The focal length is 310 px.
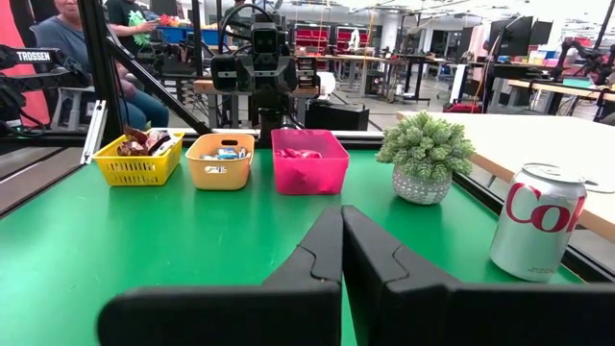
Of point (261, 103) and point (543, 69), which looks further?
point (543, 69)

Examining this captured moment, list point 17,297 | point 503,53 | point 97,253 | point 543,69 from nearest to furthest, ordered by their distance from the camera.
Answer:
point 17,297, point 97,253, point 543,69, point 503,53

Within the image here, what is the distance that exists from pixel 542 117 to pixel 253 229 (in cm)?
141.6

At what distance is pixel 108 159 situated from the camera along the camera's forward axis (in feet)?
1.703

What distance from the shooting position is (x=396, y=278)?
0.200ft

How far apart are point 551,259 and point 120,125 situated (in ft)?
2.708

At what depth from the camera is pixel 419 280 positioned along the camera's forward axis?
6.0 centimetres

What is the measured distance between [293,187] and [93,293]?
309mm

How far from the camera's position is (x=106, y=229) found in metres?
0.428

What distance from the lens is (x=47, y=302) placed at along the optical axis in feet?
1.000

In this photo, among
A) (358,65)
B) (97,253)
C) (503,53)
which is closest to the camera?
(97,253)

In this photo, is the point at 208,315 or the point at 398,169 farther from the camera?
the point at 398,169

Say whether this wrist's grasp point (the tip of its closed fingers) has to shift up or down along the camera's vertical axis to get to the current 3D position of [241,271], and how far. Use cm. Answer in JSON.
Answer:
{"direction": "down", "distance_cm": 9.5}

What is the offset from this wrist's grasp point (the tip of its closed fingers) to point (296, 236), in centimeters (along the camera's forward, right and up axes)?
(32.1, -2.5, -6.9)

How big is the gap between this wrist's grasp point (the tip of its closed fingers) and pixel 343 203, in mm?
425

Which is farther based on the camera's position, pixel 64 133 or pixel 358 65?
pixel 358 65

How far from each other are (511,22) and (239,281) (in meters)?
4.107

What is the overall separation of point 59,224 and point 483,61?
4202 mm

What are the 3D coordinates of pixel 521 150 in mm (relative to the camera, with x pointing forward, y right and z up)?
(839, 578, 60)

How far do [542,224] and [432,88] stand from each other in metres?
4.701

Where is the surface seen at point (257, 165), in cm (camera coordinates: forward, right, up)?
(67.6, -10.7, 1.5)

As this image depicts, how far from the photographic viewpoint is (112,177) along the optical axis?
0.538m

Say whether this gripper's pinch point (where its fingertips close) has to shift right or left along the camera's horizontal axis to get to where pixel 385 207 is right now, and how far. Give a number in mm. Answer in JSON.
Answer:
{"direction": "right", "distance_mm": 121}

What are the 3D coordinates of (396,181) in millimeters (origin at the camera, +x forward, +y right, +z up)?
(552, 157, -15)

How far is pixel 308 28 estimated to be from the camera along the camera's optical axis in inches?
163.48

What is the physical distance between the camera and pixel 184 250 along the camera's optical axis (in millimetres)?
392

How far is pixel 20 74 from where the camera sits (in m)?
0.800
